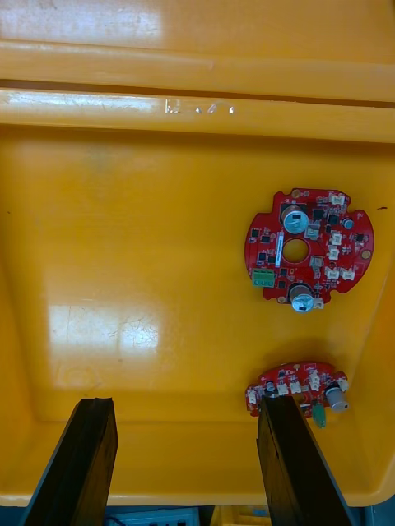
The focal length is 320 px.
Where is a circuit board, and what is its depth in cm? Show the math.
Position in the image: (339, 247)
Edge pixels: (263, 291), (347, 207)
Apparent size = √((347 - 263)² + (291 - 207)²) = 119 px
Real size ≈ 8.6 cm
Depth = focal length · real size / apparent size = 320 · 8.6 / 119 = 23.1 cm
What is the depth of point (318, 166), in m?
0.22
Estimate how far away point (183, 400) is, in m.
0.31
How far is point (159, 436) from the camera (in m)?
0.31
